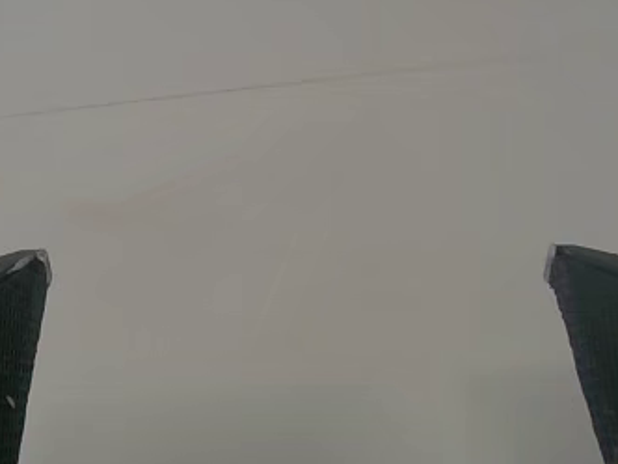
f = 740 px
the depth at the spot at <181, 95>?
Approximately 10.6 inches
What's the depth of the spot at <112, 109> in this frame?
Approximately 10.5 inches
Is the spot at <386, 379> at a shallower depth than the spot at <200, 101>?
Yes
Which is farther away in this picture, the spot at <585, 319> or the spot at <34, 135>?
The spot at <34, 135>
